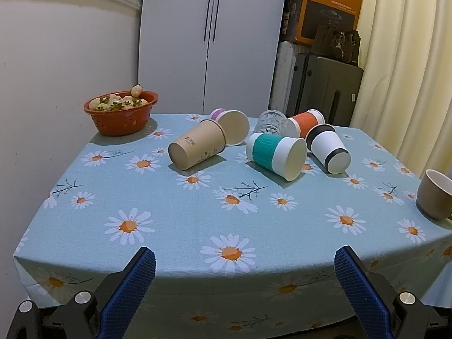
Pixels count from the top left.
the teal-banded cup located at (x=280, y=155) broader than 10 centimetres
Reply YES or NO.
NO.
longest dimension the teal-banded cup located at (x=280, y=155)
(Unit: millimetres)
106 millimetres.
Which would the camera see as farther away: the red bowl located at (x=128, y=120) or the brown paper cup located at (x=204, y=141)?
The red bowl.
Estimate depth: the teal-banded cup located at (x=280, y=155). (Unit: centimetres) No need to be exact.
37 centimetres.
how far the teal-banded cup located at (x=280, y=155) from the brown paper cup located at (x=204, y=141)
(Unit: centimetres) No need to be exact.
13 centimetres.
